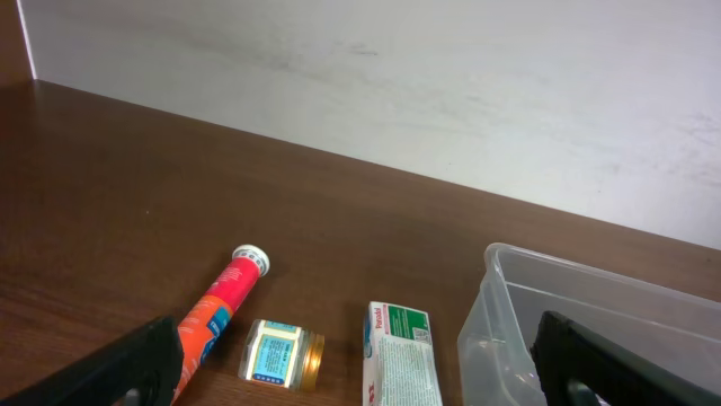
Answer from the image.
the orange tube located at (220, 310) depth from viewpoint - 26 cm
excess range of the white-and-green Panadol box located at (397, 355) relative to point (624, 363) - 20 cm
point (624, 363) → point (201, 346) length - 24 cm
farther object (point (217, 115) | the gold lid located at (311, 362)) - point (217, 115)
